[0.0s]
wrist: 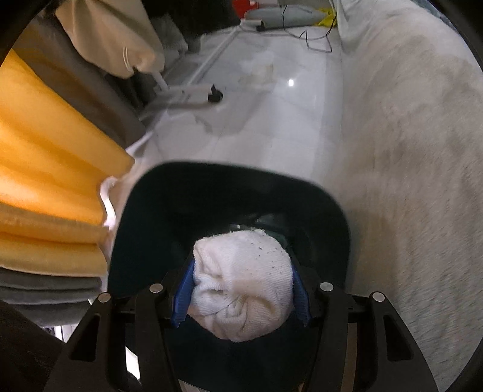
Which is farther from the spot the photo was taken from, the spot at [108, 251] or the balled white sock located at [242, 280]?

The spot at [108, 251].

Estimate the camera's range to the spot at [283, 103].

Around 50.4 centimetres.

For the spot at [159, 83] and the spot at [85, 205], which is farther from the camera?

The spot at [159, 83].

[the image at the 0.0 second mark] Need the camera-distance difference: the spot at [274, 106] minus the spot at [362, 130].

Around 32.6 centimetres.

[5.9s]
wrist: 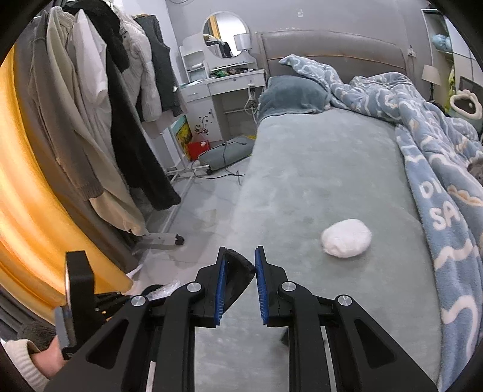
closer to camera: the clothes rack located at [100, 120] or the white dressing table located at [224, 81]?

The clothes rack.

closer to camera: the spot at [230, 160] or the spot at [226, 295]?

The spot at [226, 295].

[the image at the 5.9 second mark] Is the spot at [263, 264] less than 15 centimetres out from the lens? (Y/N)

Y.

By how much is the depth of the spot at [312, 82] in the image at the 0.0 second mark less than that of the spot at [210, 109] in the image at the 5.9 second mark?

95.9 centimetres.

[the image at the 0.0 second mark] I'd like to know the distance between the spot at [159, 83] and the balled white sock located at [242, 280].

Around 67.4 centimetres.

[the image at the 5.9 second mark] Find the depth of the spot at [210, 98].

Around 140.3 centimetres.

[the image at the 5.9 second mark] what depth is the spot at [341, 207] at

Around 31.0 centimetres.

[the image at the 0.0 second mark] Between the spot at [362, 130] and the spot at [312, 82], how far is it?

Around 48.3 centimetres.

